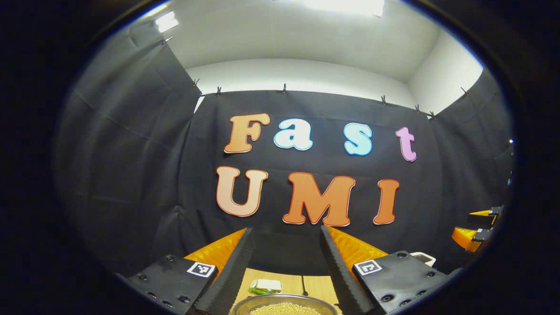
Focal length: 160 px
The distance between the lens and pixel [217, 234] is 66.1 centimeters.
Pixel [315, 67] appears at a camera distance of 162.6 centimeters.
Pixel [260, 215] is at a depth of 66.1 centimeters.
